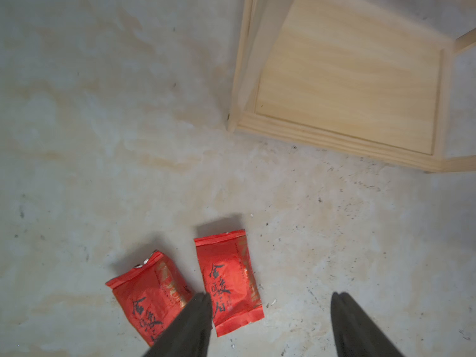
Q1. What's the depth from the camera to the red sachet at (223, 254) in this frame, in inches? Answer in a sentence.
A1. The camera sees the red sachet at (223, 254) at a depth of 8.9 inches.

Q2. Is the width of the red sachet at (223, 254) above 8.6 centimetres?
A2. Nope

